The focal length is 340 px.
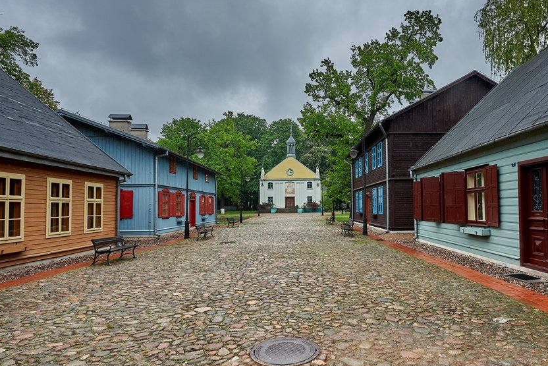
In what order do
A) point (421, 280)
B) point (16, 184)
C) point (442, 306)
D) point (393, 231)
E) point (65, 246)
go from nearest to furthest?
1. point (442, 306)
2. point (421, 280)
3. point (16, 184)
4. point (65, 246)
5. point (393, 231)

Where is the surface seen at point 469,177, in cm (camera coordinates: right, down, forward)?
(585, -16, 985)

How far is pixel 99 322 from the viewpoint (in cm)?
499

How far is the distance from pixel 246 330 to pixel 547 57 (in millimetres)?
12434

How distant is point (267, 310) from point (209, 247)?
8.74 meters

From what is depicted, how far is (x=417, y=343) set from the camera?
3.92m

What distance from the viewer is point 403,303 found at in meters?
5.52

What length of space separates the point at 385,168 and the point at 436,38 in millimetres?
14198

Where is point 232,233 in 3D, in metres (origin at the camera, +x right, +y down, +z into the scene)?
(-2.48, 3.00, 20.23)

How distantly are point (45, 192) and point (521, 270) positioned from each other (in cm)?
1287

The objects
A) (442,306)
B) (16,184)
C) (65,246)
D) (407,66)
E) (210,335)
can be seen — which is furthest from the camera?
(407,66)

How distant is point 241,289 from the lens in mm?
6700

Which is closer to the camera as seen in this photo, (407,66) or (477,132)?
(477,132)

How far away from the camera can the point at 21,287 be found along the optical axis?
736 centimetres

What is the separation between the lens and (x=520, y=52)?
15287 mm

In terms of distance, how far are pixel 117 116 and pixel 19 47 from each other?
38.1ft

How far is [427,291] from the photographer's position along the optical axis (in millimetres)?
6271

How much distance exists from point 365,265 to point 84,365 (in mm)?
7067

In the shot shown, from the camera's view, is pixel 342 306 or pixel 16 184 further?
pixel 16 184

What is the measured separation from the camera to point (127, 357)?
12.4 feet

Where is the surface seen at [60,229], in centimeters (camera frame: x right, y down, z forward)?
(-675, 149, 1094)

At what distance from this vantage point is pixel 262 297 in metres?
6.12

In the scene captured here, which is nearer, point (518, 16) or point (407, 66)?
point (518, 16)
